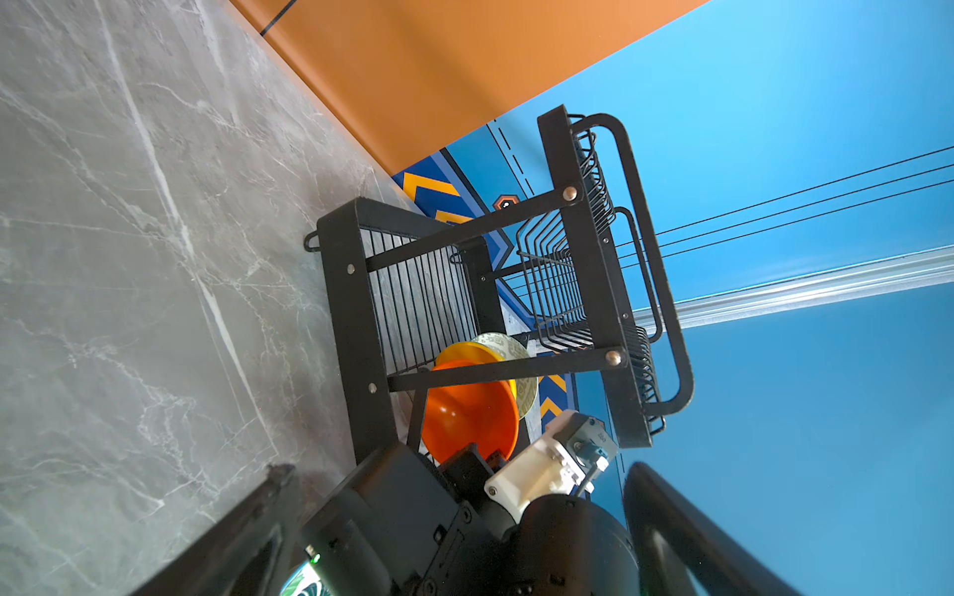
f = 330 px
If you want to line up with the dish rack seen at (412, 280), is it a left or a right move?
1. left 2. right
1
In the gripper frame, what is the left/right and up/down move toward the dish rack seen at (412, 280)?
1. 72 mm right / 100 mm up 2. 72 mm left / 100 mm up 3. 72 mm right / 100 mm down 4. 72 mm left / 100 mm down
4
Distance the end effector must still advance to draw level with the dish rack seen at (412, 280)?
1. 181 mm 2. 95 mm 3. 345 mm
3
